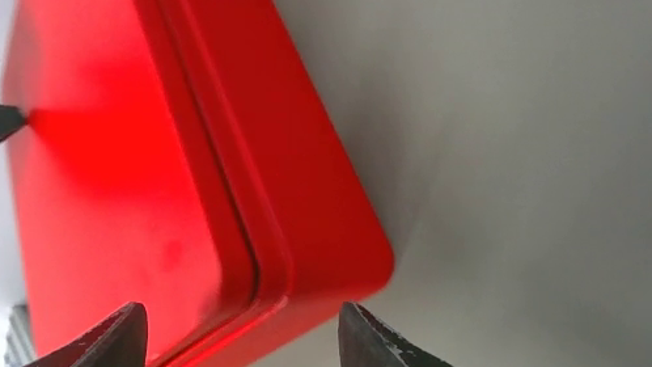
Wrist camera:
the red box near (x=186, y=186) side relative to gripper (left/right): Left
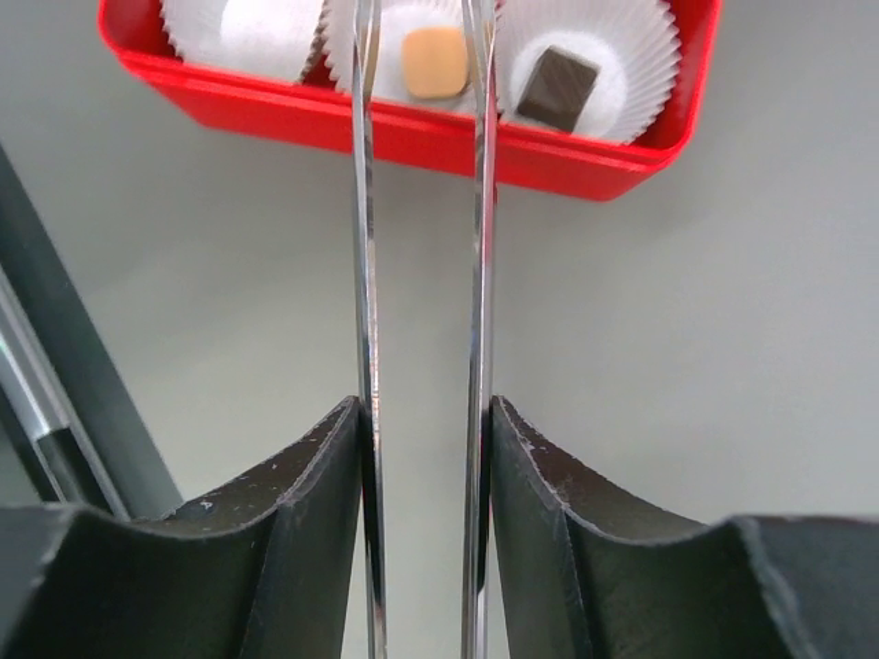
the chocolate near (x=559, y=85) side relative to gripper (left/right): Right
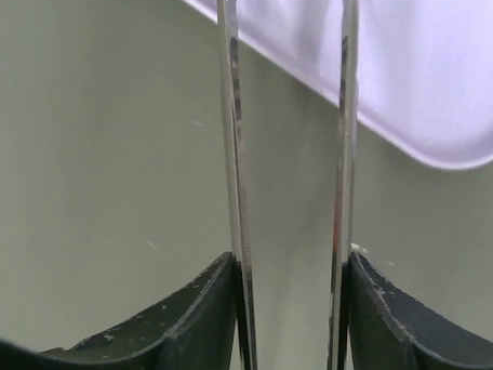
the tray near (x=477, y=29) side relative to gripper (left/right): Right
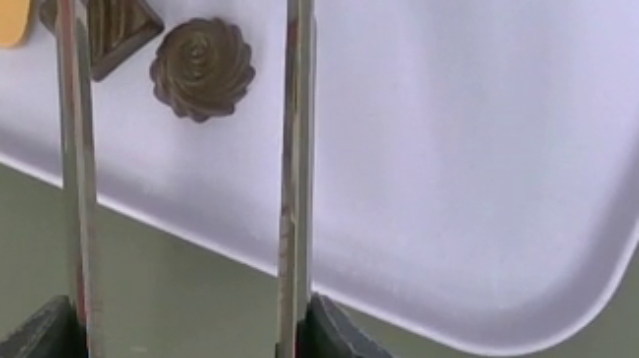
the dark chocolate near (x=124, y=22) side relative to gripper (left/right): Left
